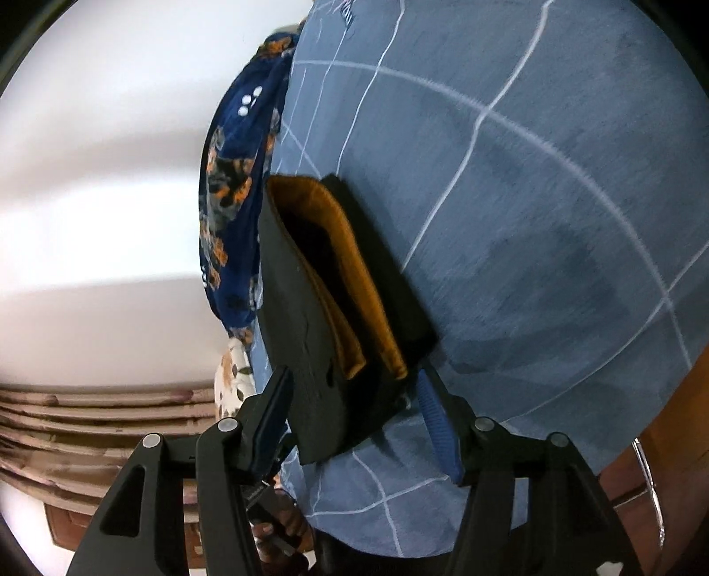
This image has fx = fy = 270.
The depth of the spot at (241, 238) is fifty-seven centimetres.
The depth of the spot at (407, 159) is fourteen centimetres.
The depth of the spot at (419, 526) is fourteen centimetres.
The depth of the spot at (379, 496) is eighteen centimetres.
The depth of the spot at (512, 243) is nine centimetres.
